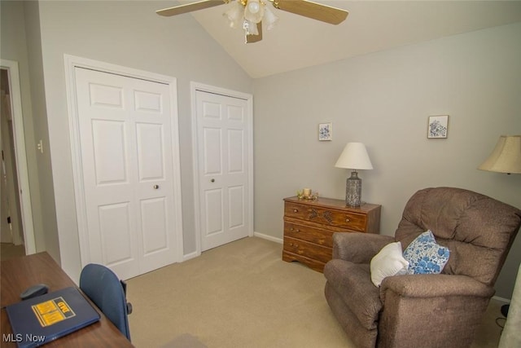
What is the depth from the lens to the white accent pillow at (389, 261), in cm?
163.9
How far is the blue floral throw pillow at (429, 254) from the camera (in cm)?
162.5
